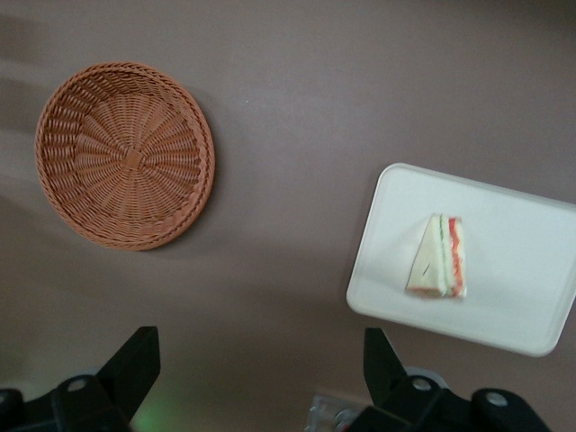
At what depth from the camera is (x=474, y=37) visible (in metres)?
0.542

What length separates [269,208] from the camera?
23.61 inches

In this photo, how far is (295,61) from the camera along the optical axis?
562mm

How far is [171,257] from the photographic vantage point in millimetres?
622

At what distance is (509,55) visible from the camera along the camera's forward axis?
54.3 cm

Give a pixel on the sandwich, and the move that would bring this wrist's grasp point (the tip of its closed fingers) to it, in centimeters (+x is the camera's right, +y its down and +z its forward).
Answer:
(436, 270), offset (23.2, 2.3, 36.1)

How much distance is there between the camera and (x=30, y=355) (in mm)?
666

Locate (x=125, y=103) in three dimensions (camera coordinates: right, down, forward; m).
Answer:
(-0.272, -0.193, 0.574)

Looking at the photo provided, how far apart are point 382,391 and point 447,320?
0.562 m

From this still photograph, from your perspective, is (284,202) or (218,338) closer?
(284,202)

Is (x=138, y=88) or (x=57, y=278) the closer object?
(x=138, y=88)

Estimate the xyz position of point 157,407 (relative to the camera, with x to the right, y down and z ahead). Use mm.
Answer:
(-255, 360, 669)

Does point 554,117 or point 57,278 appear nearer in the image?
point 554,117

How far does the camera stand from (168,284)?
24.81 inches

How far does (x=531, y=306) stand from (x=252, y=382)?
1.686 feet

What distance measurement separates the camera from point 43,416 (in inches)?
3.86

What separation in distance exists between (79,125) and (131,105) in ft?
0.315

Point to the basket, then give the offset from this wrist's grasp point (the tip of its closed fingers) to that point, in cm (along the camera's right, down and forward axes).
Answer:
(126, 166), offset (-26.6, -14.3, 42.6)

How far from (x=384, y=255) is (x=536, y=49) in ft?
1.306

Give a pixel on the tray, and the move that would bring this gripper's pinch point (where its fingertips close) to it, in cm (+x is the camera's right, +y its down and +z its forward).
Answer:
(522, 297), offset (41.2, 8.0, 43.4)
